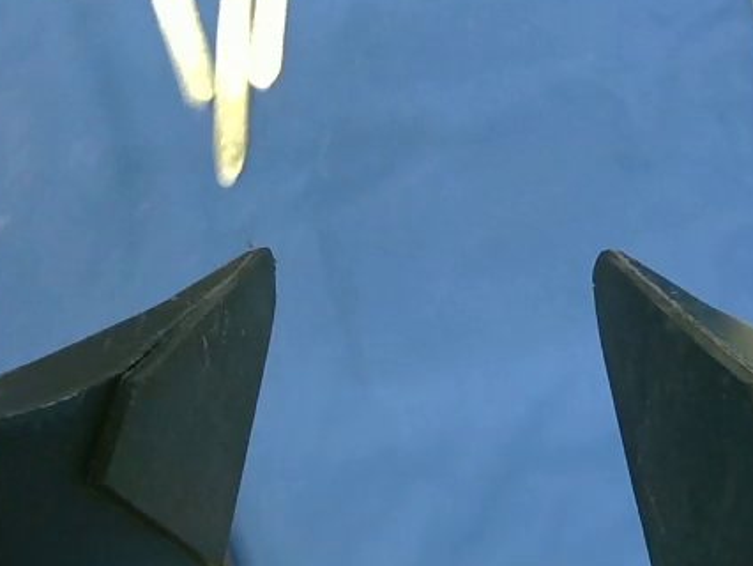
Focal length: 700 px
| the blue cloth at <518, 92> distance (gripper tips) | 0.128 m |
